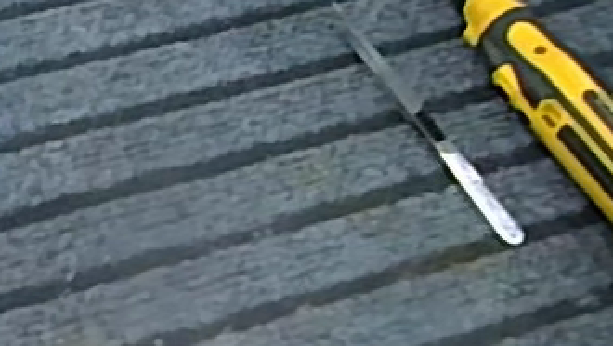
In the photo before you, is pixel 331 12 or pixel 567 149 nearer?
pixel 567 149

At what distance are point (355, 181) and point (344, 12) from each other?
9.2cm

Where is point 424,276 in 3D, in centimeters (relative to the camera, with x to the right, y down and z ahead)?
(4.7, 4.1, 44.7)

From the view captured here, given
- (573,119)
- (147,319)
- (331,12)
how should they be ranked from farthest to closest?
1. (331,12)
2. (573,119)
3. (147,319)

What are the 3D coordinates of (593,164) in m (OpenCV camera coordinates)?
(0.115, -0.003, 0.458)

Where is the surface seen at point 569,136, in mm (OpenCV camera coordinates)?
(108, -15, 468)

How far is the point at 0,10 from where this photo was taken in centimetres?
49.3

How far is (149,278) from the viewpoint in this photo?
16.94 inches

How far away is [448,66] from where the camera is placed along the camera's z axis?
51.0cm

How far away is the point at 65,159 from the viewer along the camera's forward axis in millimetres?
453

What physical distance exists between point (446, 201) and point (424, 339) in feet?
0.210

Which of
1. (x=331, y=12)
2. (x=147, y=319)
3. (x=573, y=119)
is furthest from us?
(x=331, y=12)

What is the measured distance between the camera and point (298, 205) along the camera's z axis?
45.8 cm

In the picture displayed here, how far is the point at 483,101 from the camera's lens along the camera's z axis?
49.8cm

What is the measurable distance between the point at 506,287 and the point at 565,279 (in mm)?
26

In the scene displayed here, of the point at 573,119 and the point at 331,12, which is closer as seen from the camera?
the point at 573,119

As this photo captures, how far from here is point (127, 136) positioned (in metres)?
0.464

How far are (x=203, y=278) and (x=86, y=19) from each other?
0.463 feet

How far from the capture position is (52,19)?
1.624 ft

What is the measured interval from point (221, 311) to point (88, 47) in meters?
0.142

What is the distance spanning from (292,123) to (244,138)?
23mm

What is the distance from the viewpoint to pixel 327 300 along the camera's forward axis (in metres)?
0.437
